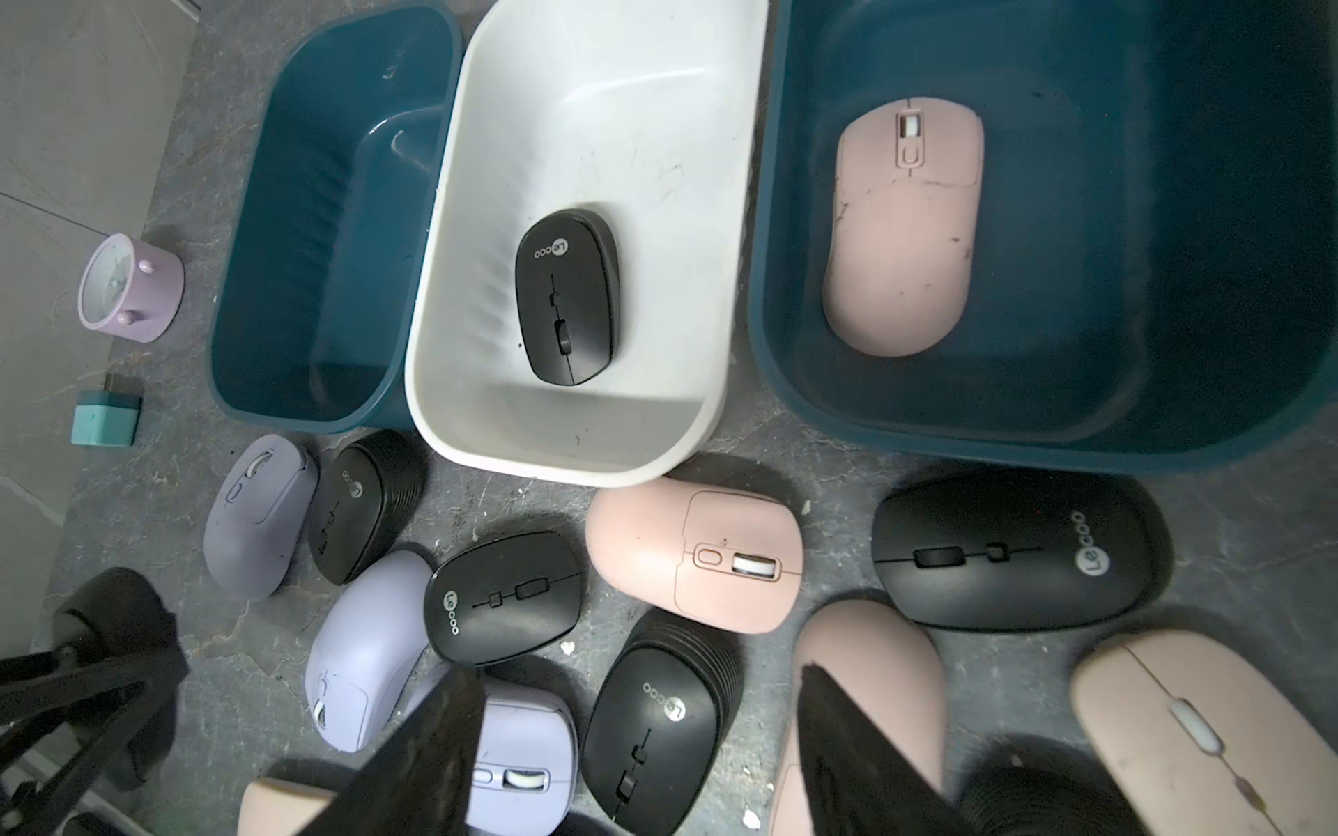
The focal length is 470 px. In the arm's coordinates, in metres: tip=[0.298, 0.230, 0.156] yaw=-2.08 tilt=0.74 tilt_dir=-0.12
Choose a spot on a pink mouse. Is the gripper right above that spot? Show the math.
Pink mouse: pixel (901, 232)
Going straight down, the gripper lands at: (735, 602)
Error right in the image ≈ 0.075 m
Error up in the image ≈ 0.140 m
Image right, in the arm's axes = (cos(yaw), sin(yaw)) = (cos(-2.08), sin(-2.08)) = (-0.487, -0.873)
Image up, in the arm's axes = (-sin(yaw), cos(yaw)) = (0.873, -0.487)
Move = error right × image right + error up × image up = 0.075 × (-0.487, -0.873) + 0.140 × (0.873, -0.487) = (0.086, -0.134) m
Target = tip + move = (0.298, 0.230) + (0.086, -0.134) = (0.384, 0.096) m
Distance to move = √(0.086² + (-0.134)²) = 0.159 m
Lined up (within 0.02 m)? 0.159 ≥ 0.02, so no
